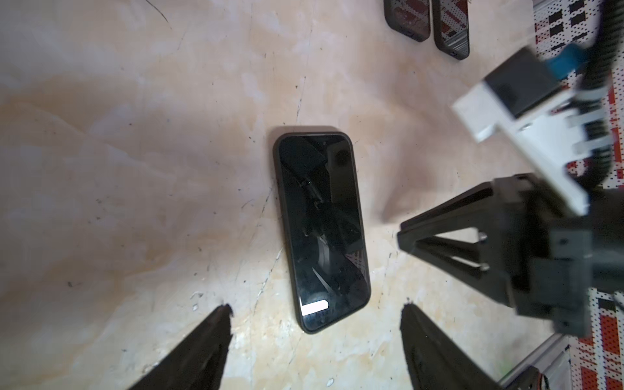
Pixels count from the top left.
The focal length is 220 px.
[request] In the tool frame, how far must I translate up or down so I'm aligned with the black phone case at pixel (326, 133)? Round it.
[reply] up: 2 inches
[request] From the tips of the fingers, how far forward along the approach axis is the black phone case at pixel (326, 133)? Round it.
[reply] 5 inches
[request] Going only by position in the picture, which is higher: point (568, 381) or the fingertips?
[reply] the fingertips
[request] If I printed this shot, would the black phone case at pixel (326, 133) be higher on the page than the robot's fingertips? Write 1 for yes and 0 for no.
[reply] 1
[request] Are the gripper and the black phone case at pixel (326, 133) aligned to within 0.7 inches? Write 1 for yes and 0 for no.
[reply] 0
